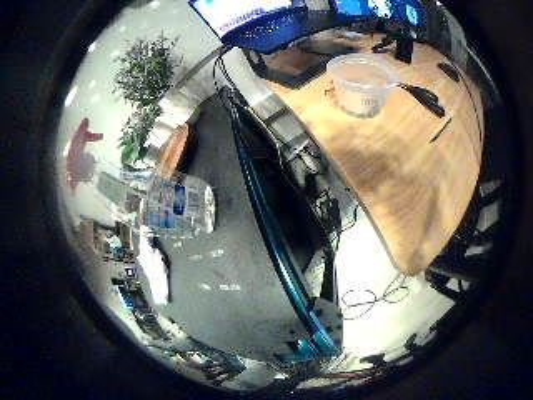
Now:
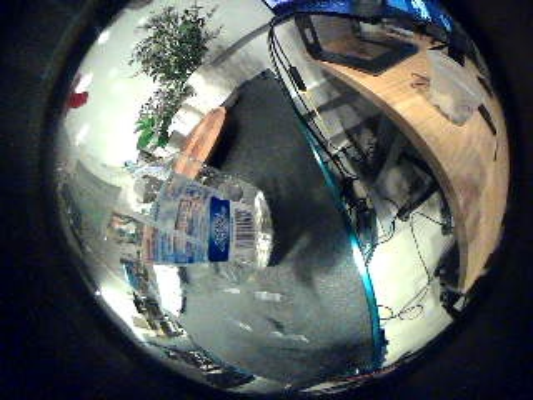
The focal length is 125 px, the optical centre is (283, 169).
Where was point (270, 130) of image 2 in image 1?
[218, 143]
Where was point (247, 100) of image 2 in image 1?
[207, 115]
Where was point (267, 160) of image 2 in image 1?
[214, 164]
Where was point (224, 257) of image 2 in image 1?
[180, 213]
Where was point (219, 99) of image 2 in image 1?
[184, 117]
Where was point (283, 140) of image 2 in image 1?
[224, 150]
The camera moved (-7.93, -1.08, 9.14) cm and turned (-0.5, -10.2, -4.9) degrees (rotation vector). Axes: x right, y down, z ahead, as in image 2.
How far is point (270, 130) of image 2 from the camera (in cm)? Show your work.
In image 1: (218, 143)
Lens distortion: too large to triangulate
Depth by eye ≈ 21.3 cm
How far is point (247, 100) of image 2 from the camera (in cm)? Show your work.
In image 1: (207, 115)
Lens distortion: too large to triangulate
Depth by eye ≈ 32.4 cm
